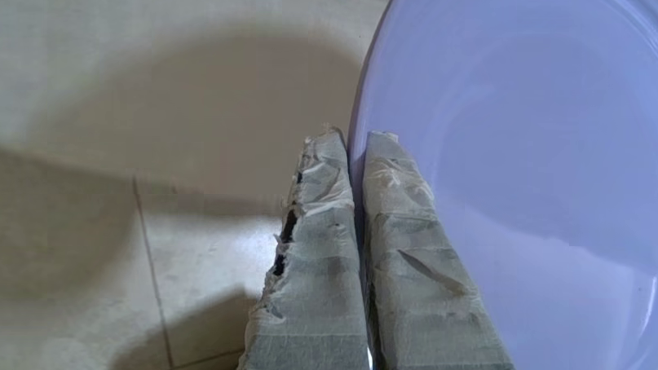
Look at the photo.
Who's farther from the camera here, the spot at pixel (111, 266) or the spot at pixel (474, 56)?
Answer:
the spot at pixel (111, 266)
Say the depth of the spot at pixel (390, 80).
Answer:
14cm
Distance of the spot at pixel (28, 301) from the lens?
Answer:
60cm
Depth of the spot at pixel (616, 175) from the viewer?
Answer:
19cm
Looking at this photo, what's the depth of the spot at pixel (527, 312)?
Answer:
17cm
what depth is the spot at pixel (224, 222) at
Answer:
68cm
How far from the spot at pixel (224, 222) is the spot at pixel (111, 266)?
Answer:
15cm
